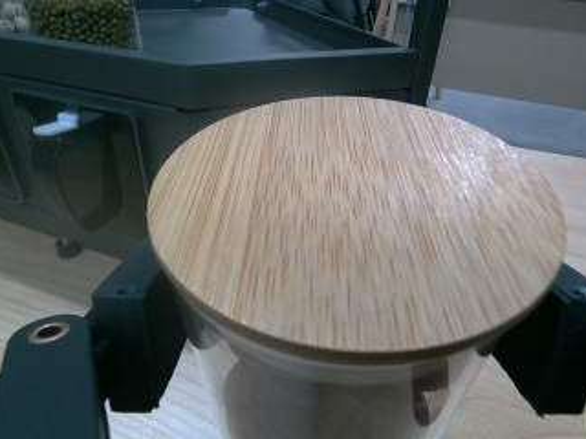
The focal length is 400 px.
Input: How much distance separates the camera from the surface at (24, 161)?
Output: about 9.3in
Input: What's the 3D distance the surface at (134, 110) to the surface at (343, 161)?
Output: about 5.1in
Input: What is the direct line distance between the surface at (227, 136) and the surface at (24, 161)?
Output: about 8.3in
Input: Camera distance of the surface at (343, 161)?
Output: about 3.1in
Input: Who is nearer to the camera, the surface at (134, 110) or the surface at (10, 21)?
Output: the surface at (134, 110)
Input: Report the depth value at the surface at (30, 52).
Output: about 7.6in
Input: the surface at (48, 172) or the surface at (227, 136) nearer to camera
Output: the surface at (227, 136)
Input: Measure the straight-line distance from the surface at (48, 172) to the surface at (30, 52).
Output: about 2.6in
